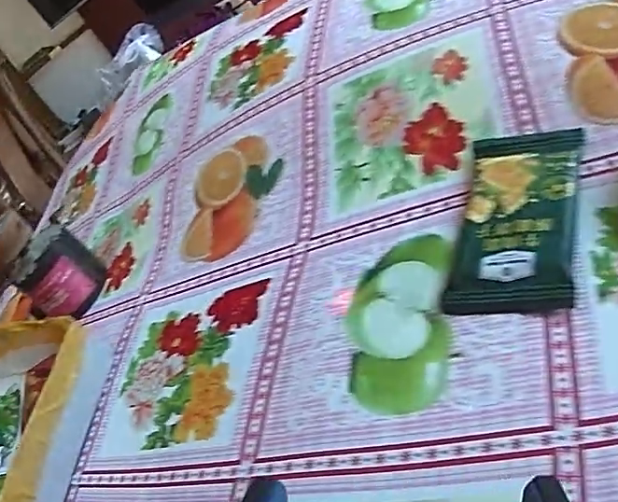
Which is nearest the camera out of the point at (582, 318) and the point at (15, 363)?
the point at (582, 318)

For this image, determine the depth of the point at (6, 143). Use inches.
57.6 inches

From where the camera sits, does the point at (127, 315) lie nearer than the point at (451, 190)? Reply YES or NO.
NO

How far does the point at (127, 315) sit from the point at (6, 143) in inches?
54.8 inches

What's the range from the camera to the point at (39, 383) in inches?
11.7 inches

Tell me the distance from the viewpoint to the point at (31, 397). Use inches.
11.5 inches

